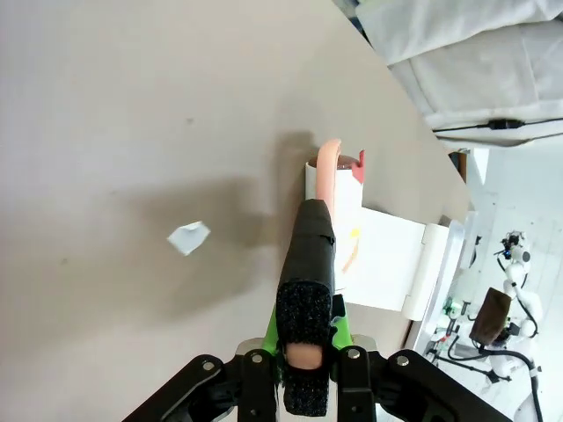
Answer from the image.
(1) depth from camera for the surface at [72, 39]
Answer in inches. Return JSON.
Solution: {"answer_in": 4.1}
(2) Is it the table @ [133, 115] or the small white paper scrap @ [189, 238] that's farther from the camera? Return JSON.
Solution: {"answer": "small white paper scrap"}
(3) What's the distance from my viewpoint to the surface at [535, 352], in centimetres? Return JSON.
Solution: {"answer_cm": 78.6}
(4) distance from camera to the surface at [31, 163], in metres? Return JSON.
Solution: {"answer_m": 0.107}
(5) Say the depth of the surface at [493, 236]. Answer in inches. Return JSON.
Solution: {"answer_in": 123.5}
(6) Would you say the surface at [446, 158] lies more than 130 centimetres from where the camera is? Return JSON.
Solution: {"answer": false}
